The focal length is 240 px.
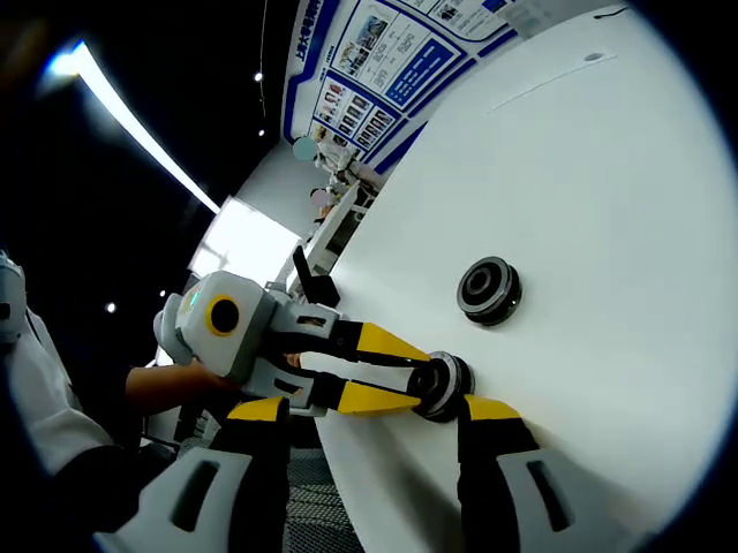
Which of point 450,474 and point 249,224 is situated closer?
point 450,474

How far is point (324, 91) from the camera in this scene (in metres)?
2.294

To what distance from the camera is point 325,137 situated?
10.725ft

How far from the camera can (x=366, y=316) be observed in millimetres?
313

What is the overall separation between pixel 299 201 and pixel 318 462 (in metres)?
4.421

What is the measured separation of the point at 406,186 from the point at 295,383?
47.9 cm

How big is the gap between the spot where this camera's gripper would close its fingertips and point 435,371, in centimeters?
3.4

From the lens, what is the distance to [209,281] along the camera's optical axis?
129mm

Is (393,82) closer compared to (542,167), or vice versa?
(542,167)

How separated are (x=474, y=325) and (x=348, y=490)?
0.168 metres

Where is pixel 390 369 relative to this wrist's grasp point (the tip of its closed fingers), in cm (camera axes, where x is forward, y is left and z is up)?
(8.1, -1.0, -1.2)

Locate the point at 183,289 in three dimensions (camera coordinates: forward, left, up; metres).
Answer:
(3.548, 3.546, -0.068)

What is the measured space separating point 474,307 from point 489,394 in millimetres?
52

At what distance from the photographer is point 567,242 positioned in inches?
4.42

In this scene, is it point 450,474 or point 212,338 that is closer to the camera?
point 450,474

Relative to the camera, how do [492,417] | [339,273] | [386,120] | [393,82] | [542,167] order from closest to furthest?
[492,417] → [542,167] → [339,273] → [393,82] → [386,120]

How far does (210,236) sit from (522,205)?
4.688 meters

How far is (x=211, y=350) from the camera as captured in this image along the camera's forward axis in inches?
4.88

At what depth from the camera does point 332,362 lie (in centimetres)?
32.7

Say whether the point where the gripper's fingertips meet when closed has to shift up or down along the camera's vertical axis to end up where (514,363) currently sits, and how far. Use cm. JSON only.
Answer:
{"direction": "up", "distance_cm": 2.0}

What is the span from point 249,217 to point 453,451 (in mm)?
4550

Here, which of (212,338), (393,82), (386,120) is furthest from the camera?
(386,120)

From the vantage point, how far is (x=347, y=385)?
0.133m

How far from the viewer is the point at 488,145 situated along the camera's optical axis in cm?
26.7

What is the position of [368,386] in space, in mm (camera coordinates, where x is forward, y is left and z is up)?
(131, 3, -57)

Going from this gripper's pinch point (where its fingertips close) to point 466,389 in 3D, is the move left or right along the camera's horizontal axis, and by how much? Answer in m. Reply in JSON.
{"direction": "right", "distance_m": 0.047}

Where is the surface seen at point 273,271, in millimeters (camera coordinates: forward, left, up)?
(4004, 1744, 258)
